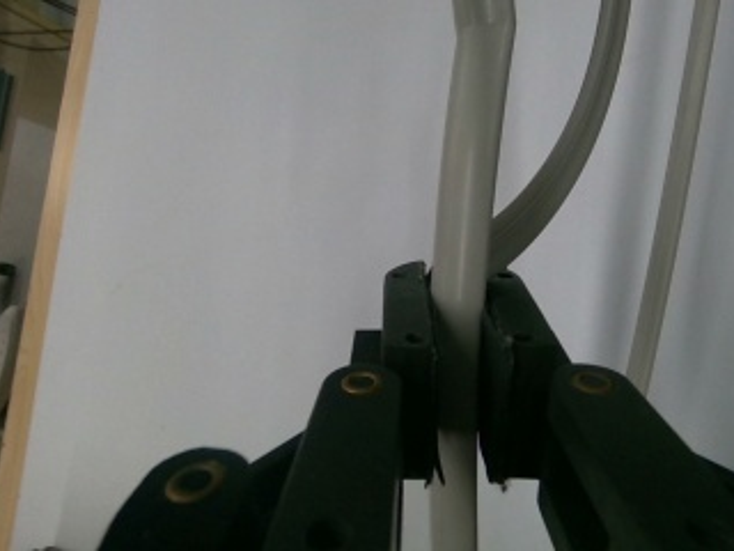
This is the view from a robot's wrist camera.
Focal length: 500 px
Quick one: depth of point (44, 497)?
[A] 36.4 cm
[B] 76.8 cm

[A] 36.4 cm

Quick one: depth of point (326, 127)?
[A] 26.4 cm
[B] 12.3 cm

[A] 26.4 cm

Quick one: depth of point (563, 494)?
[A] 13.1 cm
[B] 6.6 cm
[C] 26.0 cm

[B] 6.6 cm

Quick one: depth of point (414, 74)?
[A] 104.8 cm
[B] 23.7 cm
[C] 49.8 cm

[B] 23.7 cm

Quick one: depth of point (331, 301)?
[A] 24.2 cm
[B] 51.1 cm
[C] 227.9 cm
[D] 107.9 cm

[A] 24.2 cm

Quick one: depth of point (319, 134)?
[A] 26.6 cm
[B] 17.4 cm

[A] 26.6 cm

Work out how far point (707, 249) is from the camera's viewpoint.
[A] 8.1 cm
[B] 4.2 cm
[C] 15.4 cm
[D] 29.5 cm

[C] 15.4 cm

